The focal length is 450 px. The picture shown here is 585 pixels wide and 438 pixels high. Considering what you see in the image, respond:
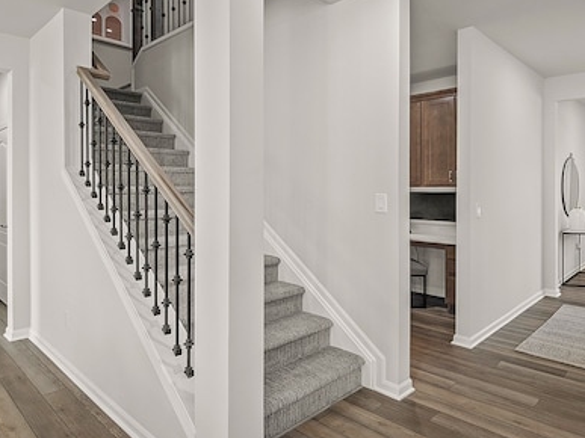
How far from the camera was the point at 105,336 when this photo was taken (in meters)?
2.74

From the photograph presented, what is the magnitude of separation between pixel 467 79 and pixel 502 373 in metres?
2.23

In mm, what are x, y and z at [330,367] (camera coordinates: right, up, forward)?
(241, -910, 2808)

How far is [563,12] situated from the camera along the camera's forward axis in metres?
3.14

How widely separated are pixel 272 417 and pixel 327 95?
81.3 inches

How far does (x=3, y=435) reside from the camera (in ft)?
8.16

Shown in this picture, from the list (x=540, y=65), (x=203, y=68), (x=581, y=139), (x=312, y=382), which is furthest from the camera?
(x=581, y=139)

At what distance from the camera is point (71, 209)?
321 centimetres

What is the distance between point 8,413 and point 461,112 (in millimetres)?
3645

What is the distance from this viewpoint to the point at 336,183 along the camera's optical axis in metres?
3.11

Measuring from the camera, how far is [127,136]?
2.61 meters

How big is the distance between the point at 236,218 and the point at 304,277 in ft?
5.17

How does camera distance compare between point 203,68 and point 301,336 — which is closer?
point 203,68

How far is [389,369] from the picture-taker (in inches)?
112

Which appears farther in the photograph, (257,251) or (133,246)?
(133,246)

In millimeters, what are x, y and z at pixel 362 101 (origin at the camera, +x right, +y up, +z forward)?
(464, 773, 2907)

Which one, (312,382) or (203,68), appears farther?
(312,382)

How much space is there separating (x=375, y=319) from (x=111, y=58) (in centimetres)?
508

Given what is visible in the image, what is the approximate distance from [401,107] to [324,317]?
151 cm

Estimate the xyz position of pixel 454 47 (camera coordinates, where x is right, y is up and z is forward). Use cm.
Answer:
(148, 157, 395)

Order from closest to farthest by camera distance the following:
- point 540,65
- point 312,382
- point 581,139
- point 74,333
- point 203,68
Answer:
point 203,68 → point 312,382 → point 74,333 → point 540,65 → point 581,139

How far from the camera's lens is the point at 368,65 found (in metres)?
2.85

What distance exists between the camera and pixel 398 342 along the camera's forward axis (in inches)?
110
